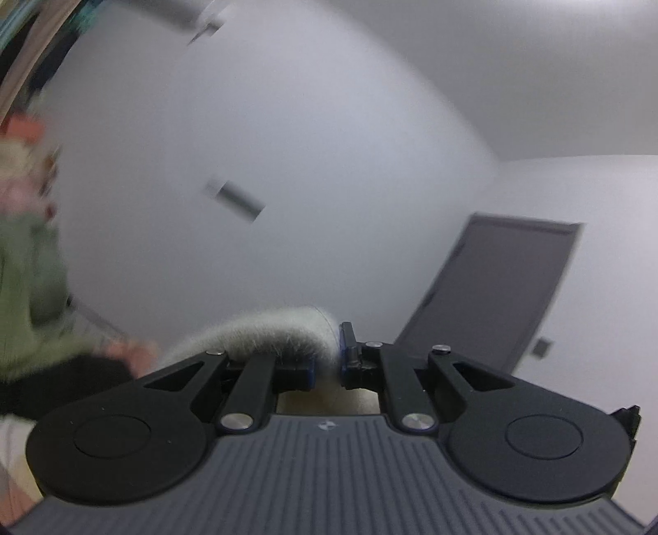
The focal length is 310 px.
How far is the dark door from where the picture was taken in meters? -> 1.55
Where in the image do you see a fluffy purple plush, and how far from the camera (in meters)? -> Fluffy purple plush not found
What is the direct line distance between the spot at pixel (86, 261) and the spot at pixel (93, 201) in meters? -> 0.35
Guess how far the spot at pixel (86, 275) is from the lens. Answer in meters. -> 1.40
